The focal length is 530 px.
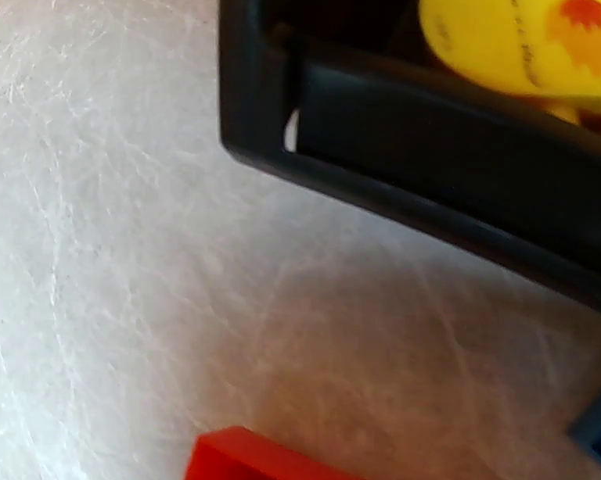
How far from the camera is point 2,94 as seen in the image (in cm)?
17.1

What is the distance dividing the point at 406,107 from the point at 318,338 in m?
0.060

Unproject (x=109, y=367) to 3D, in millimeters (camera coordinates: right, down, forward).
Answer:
(-52, 34, 132)

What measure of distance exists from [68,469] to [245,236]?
8.6cm

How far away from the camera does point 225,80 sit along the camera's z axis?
8.9cm

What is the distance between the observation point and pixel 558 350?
0.103m

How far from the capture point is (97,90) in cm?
15.5

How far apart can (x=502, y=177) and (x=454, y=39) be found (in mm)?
30

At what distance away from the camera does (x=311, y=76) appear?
3.24 inches

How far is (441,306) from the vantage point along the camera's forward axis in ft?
0.368

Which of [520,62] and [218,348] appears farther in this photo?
[218,348]

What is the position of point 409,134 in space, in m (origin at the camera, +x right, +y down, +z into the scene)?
(0.017, -0.017, 0.080)

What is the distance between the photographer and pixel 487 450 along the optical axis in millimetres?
102

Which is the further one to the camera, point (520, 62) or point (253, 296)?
point (253, 296)

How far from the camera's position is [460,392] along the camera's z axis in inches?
4.21

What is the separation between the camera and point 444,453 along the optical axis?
10.5cm

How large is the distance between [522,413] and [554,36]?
7.8cm

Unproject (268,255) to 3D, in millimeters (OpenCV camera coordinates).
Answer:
(-7, 4, 126)

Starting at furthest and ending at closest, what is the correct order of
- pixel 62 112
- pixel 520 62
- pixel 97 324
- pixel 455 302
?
pixel 62 112, pixel 97 324, pixel 455 302, pixel 520 62

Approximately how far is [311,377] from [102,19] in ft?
0.456

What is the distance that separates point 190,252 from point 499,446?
0.287ft

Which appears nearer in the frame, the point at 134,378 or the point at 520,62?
the point at 520,62

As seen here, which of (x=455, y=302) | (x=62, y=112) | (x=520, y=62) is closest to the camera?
(x=520, y=62)
